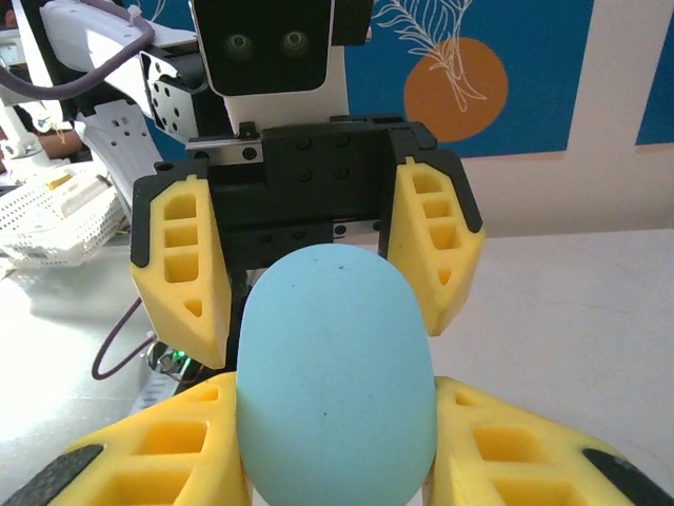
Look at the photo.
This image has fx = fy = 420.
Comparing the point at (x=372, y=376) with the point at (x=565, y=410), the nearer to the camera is the point at (x=372, y=376).
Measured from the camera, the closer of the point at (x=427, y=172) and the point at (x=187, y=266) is the point at (x=187, y=266).
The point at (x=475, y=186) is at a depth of 73.8 centimetres.
